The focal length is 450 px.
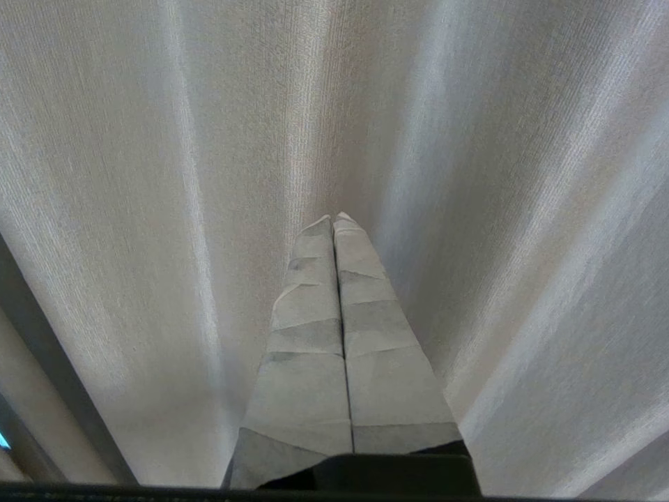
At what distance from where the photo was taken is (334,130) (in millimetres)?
228

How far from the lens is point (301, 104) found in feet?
0.73

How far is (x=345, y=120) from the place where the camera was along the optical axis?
0.23 m

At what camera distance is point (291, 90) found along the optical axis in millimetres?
217
